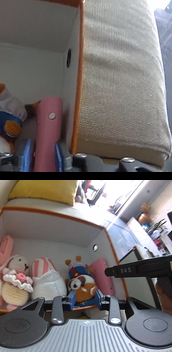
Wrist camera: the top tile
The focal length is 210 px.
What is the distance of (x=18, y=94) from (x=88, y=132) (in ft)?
0.34

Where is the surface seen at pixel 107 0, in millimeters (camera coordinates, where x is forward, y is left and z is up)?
(357, -42, 150)

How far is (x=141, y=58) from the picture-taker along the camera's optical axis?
1.116 feet

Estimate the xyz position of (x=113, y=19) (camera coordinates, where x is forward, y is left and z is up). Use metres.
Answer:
(0.345, -0.049, 0.110)

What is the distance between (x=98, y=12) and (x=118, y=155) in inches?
8.86

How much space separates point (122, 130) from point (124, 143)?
18 mm

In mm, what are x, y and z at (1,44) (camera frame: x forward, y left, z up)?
(256, 106, 54)

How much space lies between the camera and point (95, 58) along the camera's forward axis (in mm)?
313

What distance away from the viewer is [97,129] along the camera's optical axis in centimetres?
28.3

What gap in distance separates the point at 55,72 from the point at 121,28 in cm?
15.0

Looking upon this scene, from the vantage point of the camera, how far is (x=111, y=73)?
313mm

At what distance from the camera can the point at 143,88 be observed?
0.32 meters

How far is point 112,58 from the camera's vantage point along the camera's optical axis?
0.32 meters

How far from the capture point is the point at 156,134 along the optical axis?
30.7 cm

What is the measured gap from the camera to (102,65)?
1.025 feet

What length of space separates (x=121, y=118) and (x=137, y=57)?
0.10 metres

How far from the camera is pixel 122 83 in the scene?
1.029ft
